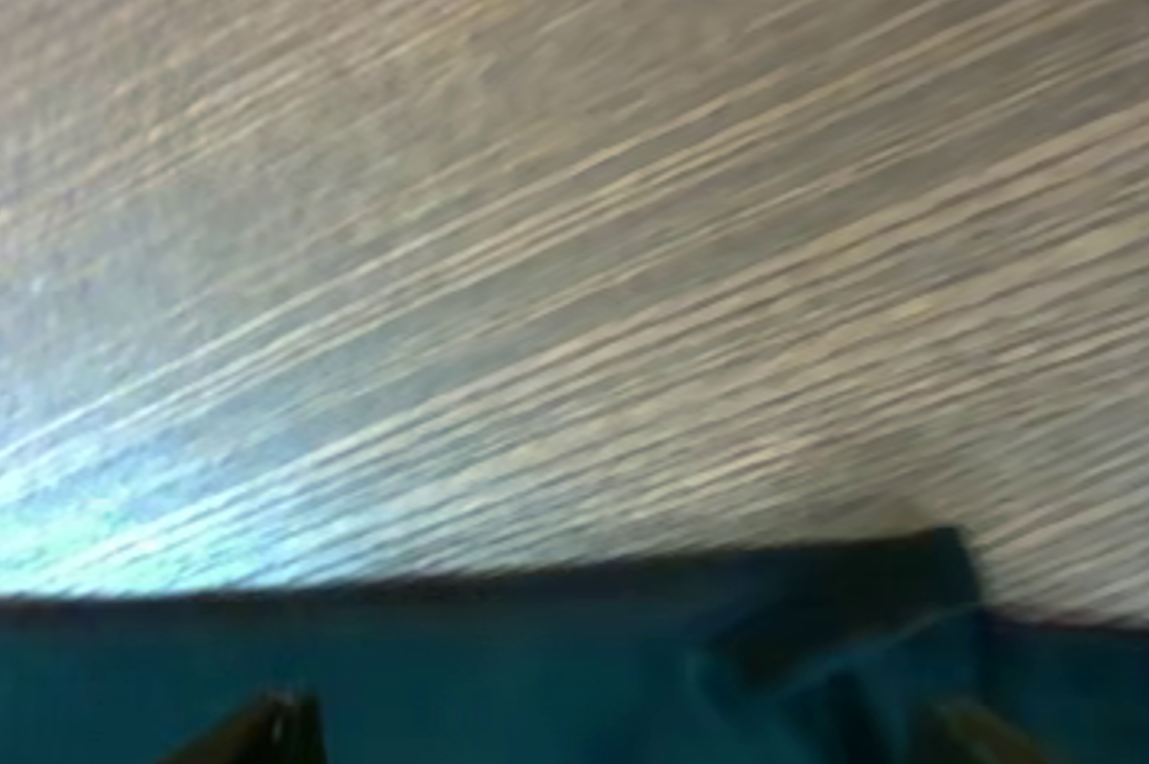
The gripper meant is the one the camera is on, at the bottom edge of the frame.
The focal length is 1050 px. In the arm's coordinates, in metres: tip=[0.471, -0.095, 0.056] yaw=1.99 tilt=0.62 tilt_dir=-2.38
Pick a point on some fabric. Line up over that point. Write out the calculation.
Fabric: pixel (616, 730)
Going straight down, the gripper lands at: (713, 647)
Offset right in the image ≈ -0.015 m
Offset up in the image ≈ -0.013 m
Image right, in the arm's axes = (cos(yaw), sin(yaw)) = (cos(1.99), sin(1.99)) = (-0.407, 0.913)
Image up, in the arm's axes = (-sin(yaw), cos(yaw)) = (-0.913, -0.407)
Move = offset right × image right + offset up × image up = -0.015 × (-0.407, 0.913) + (-0.013) × (-0.913, -0.407) = (0.018, -0.008) m
Target = tip + move = (0.471, -0.095) + (0.018, -0.008) = (0.489, -0.103) m
Length of the move = √(0.018² + (-0.008)²) = 0.01970 m
Lined up to begin with (within 0.02 m)? 0.01970 < 0.02, so yes
